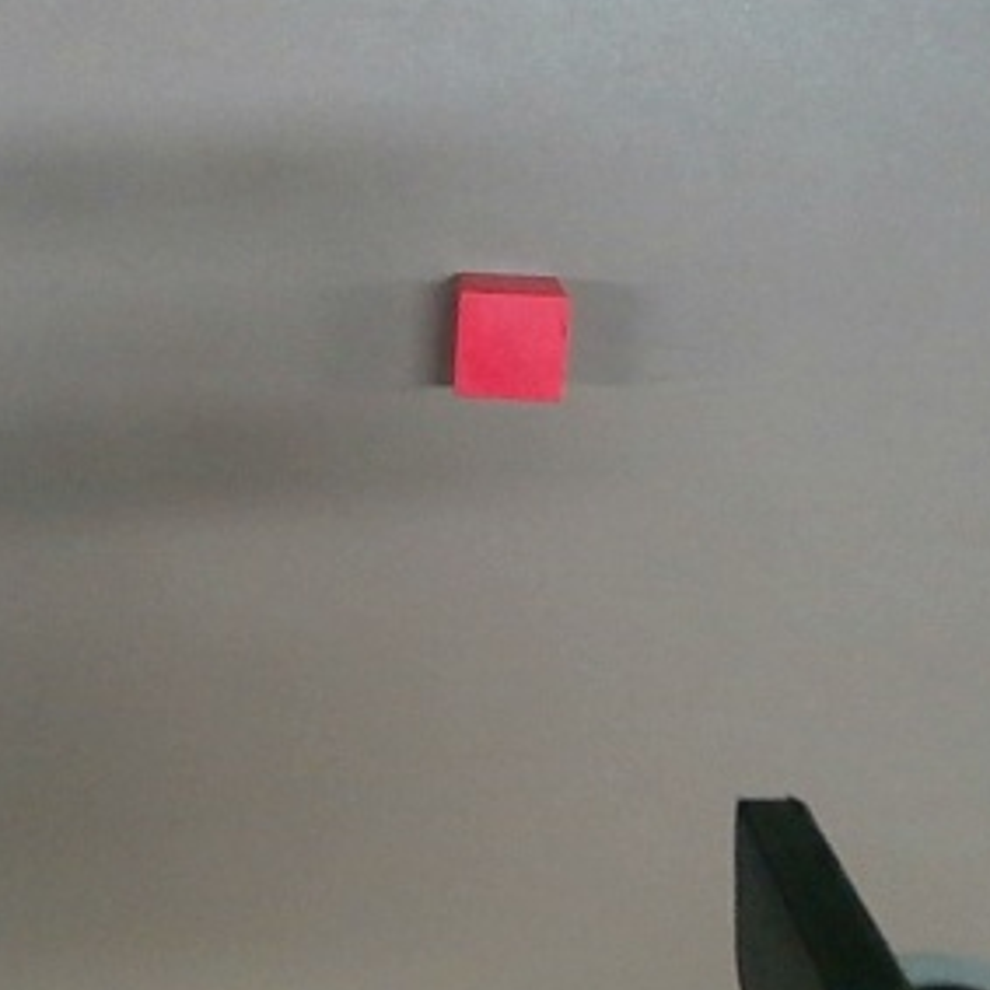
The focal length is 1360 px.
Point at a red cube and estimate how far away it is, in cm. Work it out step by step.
Position in the image: (508, 316)
Opposite edges: (510, 278), (510, 400)
Apparent size = 400 - 278 = 122 px
Real size ≈ 3.9 cm
Depth = focal length * real size / apparent size = 1360 * 3.9 / 122 = 43.5 cm
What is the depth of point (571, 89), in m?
0.451
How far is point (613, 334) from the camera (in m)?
0.468
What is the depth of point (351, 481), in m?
0.480
